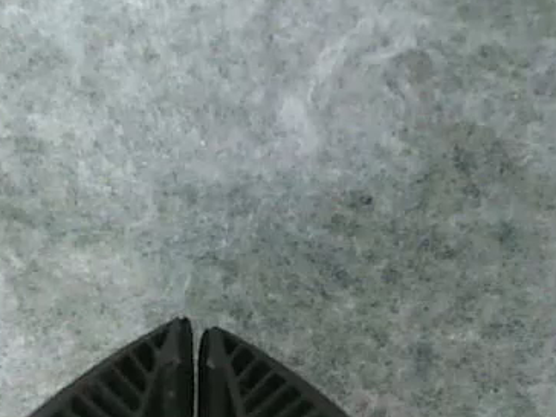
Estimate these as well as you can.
Estimate the distance from the camera to point (335,384). Reply in plain English.
14.4 cm or so.
Is the gap between the camera and point (130,66) smaller than 30 cm? Answer yes or no.
Yes.
If you stretched a string from point (37,187) straight to point (205,40), how long would it be? Reply in plain English.
Straight line: 4.5 cm.
Which one is closer up, point (232,365) or point (338,100)? Reply in plain English.
The closer one is point (232,365).
the depth at point (37,187)? Reply in plain English.
About 13.5 cm from the camera.
Tell me if point (316,130) is beyond 30 cm from the camera. Answer yes or no.
No.
